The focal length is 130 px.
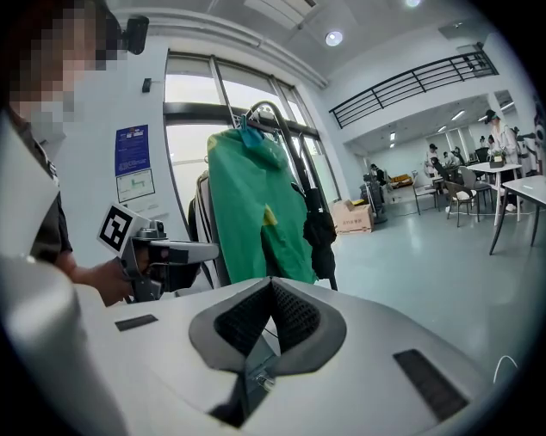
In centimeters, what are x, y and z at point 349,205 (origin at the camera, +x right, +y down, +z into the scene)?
(169.4, -26.6, 264.3)

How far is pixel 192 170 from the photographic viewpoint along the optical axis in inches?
54.47

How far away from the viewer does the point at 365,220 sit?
230.1cm

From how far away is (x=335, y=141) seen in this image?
11.191 ft

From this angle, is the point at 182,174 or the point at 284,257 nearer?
the point at 284,257

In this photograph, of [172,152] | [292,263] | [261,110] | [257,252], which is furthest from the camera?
[261,110]

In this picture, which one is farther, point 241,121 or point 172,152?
point 172,152

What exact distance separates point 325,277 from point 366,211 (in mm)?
2566

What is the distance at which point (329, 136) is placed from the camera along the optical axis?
3267 millimetres

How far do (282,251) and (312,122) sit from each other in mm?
4498

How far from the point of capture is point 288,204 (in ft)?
1.647

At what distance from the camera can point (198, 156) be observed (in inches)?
56.85

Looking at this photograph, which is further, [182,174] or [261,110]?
[261,110]

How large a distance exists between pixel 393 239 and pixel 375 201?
1371 millimetres

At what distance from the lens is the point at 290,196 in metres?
0.520

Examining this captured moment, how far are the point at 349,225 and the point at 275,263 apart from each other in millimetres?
2742

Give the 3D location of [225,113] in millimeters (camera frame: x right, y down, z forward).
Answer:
(-716, -1563, 1559)

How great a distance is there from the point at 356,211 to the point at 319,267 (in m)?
2.610

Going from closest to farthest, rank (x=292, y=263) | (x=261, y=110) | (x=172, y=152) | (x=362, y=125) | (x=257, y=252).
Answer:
(x=257, y=252), (x=292, y=263), (x=172, y=152), (x=261, y=110), (x=362, y=125)

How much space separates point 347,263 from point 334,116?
16.381 feet

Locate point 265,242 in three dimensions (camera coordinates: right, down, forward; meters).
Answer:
(-0.023, 0.078, 0.400)

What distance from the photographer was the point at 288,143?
0.402m

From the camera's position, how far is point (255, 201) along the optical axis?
319 millimetres
